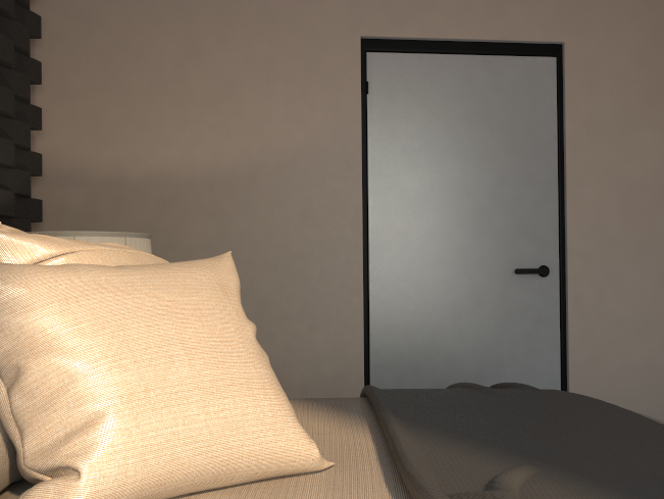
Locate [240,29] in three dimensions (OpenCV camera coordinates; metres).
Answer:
(-0.42, -1.03, 4.33)

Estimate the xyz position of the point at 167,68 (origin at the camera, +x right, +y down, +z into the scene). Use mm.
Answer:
(-741, -831, 4324)

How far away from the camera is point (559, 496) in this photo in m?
1.23

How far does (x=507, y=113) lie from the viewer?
4361mm

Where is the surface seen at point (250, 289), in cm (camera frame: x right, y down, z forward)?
(-37, 19, 429)

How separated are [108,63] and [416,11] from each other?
1.44 metres

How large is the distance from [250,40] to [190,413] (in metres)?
3.24

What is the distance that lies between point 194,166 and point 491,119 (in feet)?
4.69

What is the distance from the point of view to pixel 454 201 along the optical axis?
4351 millimetres

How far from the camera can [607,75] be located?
14.2 ft

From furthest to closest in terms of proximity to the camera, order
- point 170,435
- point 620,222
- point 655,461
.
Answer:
point 620,222 → point 655,461 → point 170,435

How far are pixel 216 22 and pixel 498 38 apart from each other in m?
1.33

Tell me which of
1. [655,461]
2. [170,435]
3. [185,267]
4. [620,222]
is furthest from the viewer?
[620,222]

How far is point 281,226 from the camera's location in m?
4.30

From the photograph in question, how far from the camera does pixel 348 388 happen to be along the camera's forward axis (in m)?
4.27

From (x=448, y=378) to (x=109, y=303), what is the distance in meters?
3.12

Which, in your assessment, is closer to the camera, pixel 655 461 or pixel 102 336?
pixel 102 336

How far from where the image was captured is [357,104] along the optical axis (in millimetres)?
4315

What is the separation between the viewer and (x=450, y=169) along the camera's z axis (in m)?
4.35

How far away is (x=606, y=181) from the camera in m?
4.30

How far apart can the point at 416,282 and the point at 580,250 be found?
0.82 meters

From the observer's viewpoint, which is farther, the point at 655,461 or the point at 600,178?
the point at 600,178

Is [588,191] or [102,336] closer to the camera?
[102,336]
